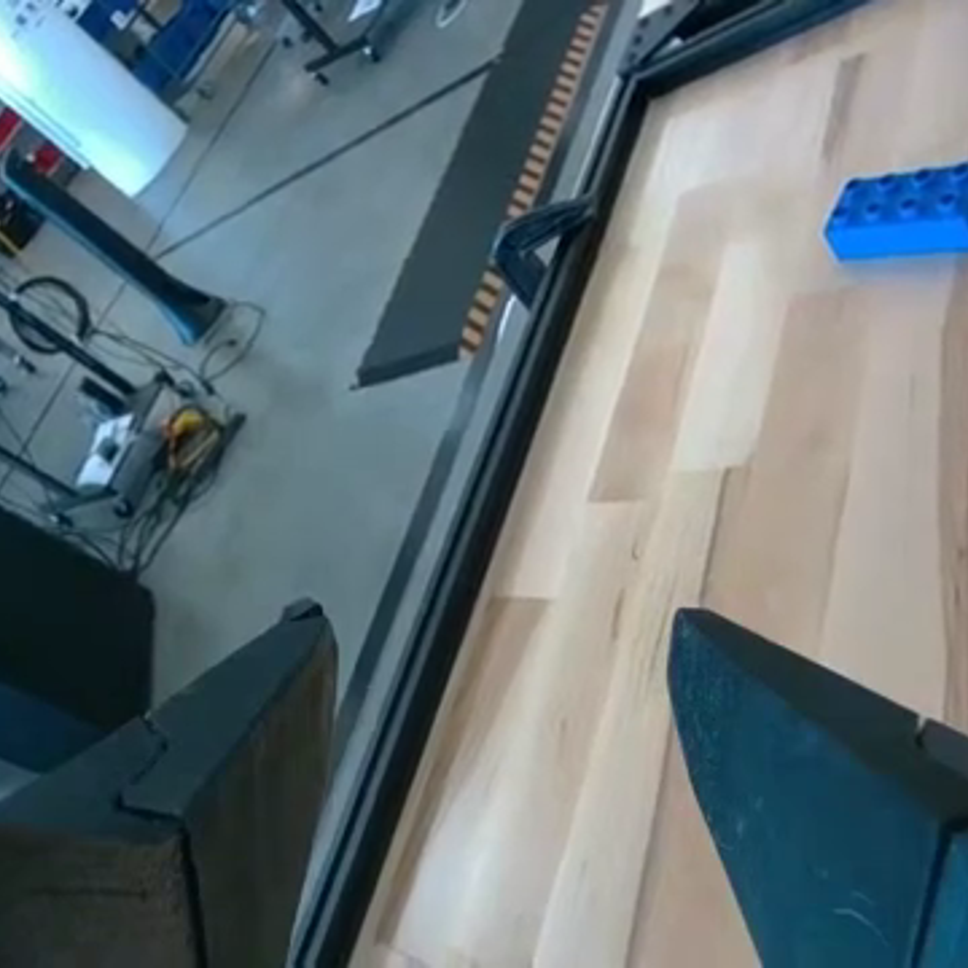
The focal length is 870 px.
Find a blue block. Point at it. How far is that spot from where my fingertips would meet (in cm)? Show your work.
Where the fingertips would meet: at (507, 644), depth ≈ 11.0 cm
Blue block: at (912, 213), depth ≈ 37.4 cm
Forward = object depth − fingertip depth = 37.4 − 11.0 = 26.4 cm
Right of the fingertips ≈ 20.0 cm
Down from the fingertips ≈ -14.0 cm
Distance = √(forward² + right² + down²) = √(26.4² + 20.0² + (-14.0)²) = 36.0 cm
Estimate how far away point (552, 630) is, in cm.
41.2
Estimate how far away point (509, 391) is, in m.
0.52
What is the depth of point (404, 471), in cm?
209.8
